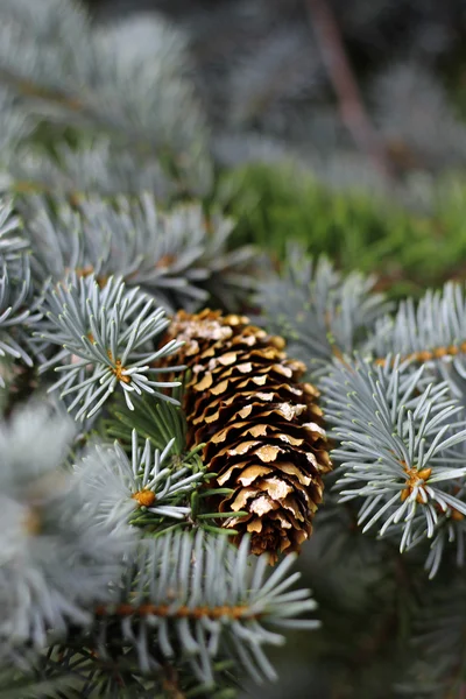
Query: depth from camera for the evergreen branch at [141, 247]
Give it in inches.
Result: 14.5
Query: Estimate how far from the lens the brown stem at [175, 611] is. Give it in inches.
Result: 10.9
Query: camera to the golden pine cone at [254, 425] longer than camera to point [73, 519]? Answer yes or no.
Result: Yes
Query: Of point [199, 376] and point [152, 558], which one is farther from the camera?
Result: point [199, 376]
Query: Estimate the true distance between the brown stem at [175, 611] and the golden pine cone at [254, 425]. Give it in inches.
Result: 2.5
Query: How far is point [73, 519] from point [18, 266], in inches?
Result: 4.2
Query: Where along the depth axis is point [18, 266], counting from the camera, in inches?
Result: 13.3
